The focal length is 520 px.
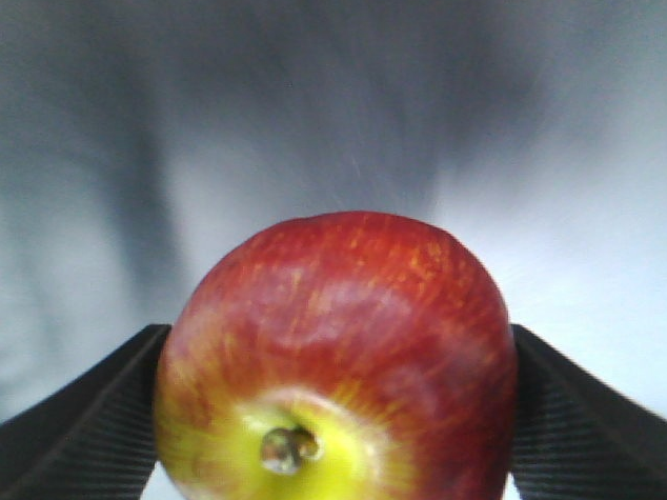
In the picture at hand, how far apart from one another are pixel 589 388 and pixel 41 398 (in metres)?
0.265

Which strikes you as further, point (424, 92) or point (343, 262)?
point (424, 92)

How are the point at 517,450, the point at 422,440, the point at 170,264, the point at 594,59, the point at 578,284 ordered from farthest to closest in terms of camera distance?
the point at 170,264 > the point at 578,284 > the point at 594,59 > the point at 517,450 > the point at 422,440

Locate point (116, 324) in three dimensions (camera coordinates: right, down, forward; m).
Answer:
(-0.103, 0.036, 0.255)

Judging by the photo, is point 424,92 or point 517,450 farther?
point 424,92

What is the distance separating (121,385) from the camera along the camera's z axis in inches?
3.81

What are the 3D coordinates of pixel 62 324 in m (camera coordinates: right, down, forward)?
(-0.131, 0.036, 0.260)

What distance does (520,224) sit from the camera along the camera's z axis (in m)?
0.209

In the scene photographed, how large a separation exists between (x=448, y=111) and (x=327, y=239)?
123 mm

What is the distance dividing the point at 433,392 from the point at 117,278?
0.199 meters

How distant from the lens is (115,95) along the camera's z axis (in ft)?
0.746

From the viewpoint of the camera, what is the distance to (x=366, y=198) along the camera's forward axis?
0.218 metres

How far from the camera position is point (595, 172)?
0.199 meters

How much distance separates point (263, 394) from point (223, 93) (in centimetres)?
16.0

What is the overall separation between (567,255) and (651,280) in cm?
3.2

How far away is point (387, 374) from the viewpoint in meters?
0.084

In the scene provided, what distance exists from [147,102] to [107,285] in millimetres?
88

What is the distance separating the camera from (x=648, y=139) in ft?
0.632

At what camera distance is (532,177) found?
0.204 m

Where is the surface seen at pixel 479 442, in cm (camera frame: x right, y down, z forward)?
(2.0, 2.7, 7.5)

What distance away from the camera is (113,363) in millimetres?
104

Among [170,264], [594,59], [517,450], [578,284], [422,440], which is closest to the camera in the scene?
[422,440]

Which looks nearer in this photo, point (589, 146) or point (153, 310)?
point (589, 146)
